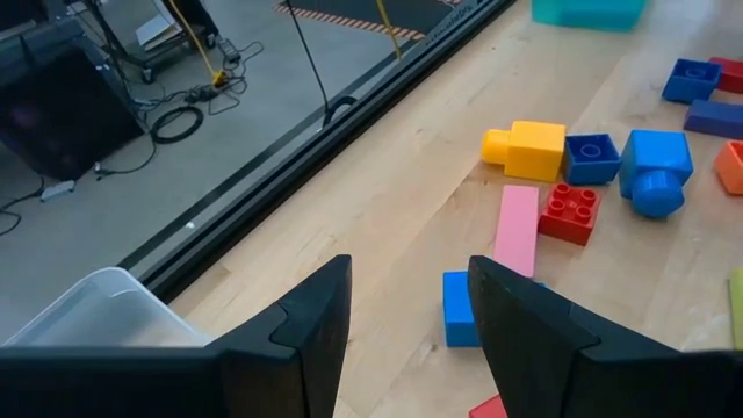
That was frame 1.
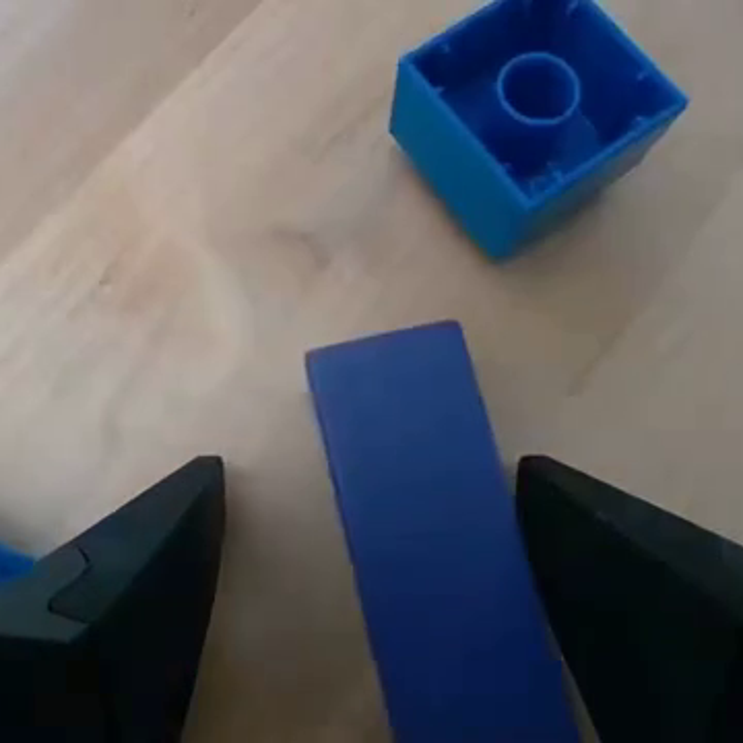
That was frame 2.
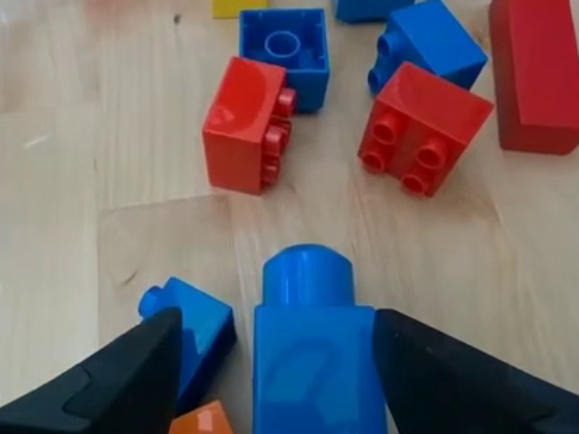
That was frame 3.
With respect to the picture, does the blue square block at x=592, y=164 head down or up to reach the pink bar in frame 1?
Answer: down
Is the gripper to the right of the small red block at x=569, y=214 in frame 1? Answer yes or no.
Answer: no
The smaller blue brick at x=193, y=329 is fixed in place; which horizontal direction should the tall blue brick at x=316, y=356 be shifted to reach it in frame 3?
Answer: left
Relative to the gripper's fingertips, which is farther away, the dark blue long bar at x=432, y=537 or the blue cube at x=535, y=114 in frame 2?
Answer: the blue cube
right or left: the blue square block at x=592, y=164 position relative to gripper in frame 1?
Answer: right
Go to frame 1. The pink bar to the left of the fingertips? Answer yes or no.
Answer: no
